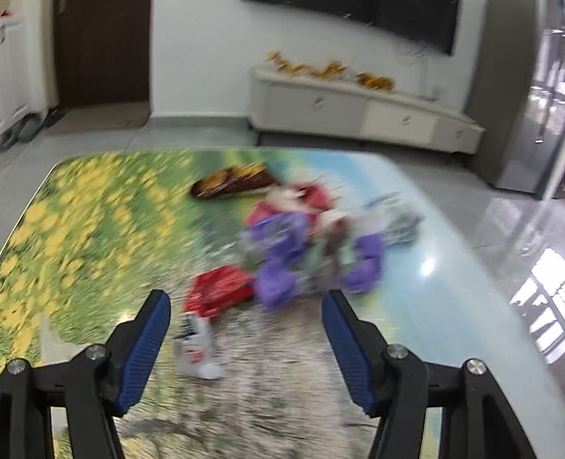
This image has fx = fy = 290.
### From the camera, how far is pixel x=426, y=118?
About 1.705m

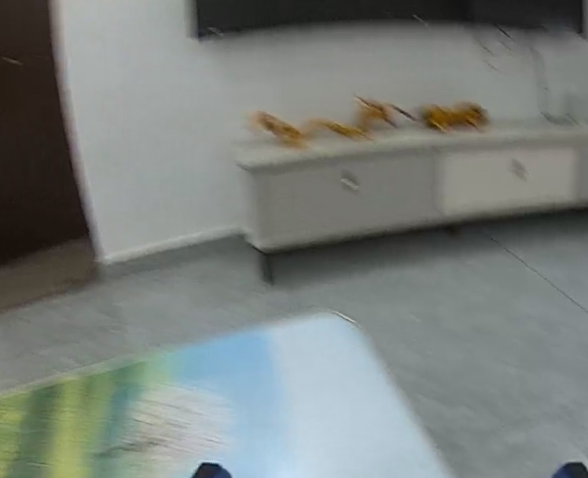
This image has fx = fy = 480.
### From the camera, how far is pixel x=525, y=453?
About 0.797m

